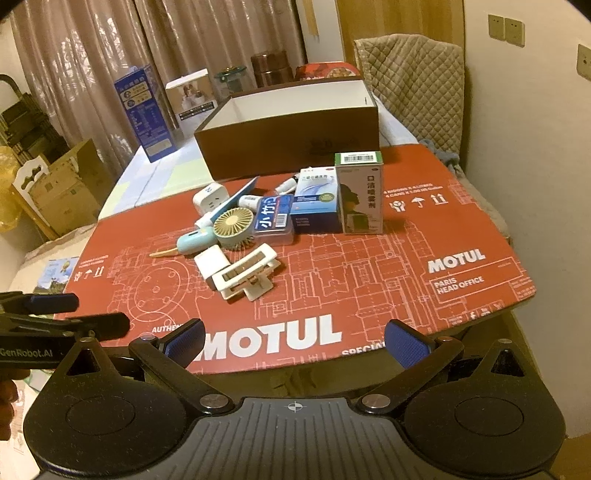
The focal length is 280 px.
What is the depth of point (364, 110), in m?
0.40
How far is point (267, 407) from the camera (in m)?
0.06
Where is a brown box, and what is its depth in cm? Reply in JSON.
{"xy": [290, 127], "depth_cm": 44.0}
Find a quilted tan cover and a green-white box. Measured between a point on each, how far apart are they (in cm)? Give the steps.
Quilted tan cover: pixel (415, 74), depth ~ 71.6 cm
Green-white box: pixel (360, 170), depth ~ 29.9 cm
Difference in the image plane ~ 60.9 cm
Depth difference = 71.6 - 29.9 = 41.7 cm
Straight-line distance = sqrt(difference in the image plane**2 + depth difference**2) = sqrt(60.9**2 + 41.7**2) = 73.8 cm
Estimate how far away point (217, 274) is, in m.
0.34
